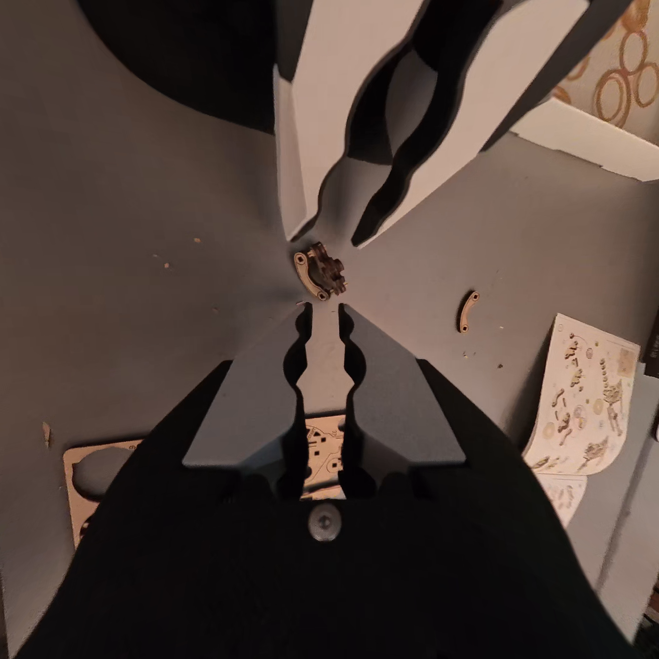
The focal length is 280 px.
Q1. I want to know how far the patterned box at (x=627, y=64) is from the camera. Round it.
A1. 20cm

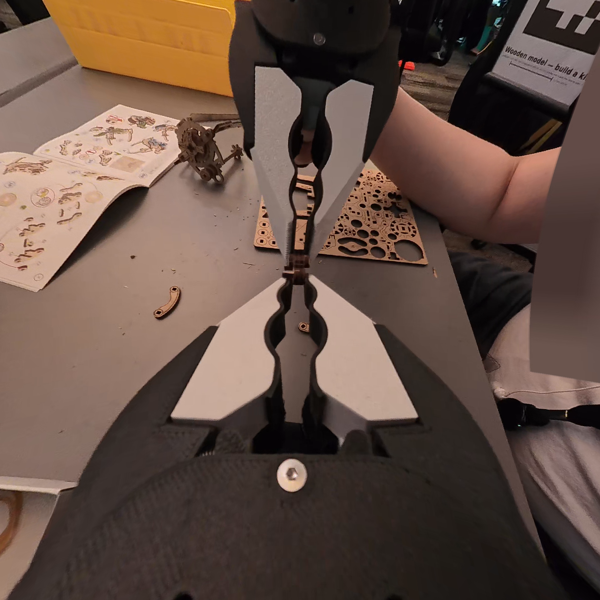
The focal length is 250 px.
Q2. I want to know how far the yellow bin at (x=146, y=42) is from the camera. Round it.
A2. 38cm

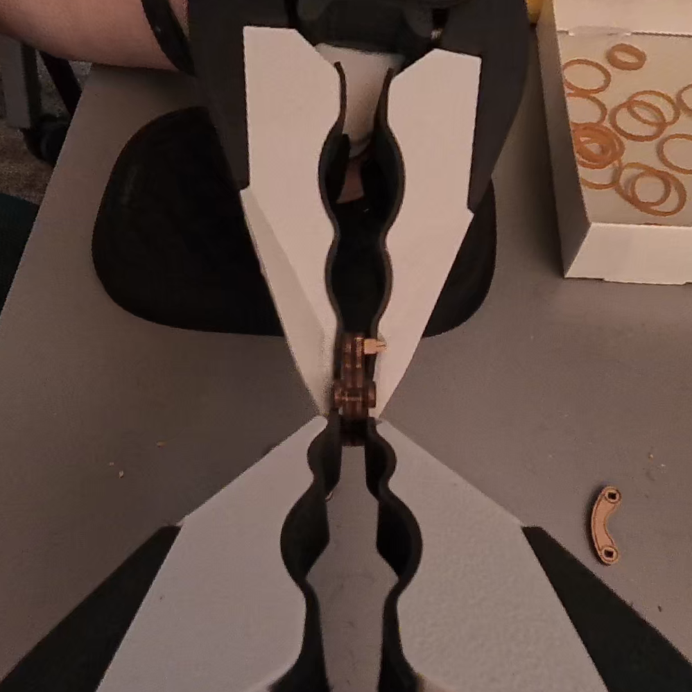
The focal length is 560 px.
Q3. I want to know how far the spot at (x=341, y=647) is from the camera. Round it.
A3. 18cm

